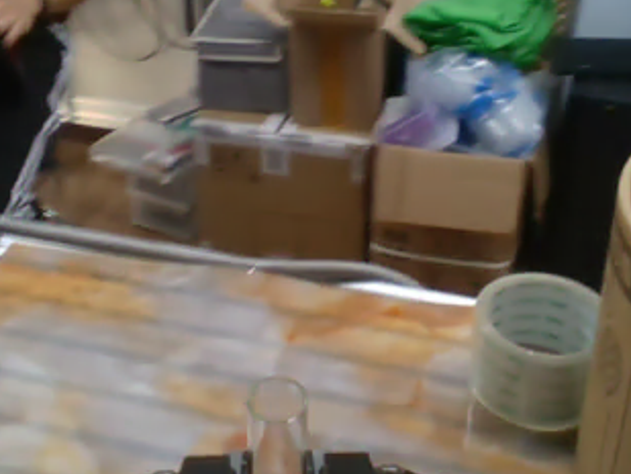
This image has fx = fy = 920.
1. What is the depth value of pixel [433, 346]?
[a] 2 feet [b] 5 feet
[a] 2 feet
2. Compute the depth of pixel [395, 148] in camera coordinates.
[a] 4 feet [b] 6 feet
[b] 6 feet
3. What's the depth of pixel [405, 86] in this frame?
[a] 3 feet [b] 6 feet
[b] 6 feet
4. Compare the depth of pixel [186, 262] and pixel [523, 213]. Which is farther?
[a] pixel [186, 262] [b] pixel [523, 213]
[b] pixel [523, 213]
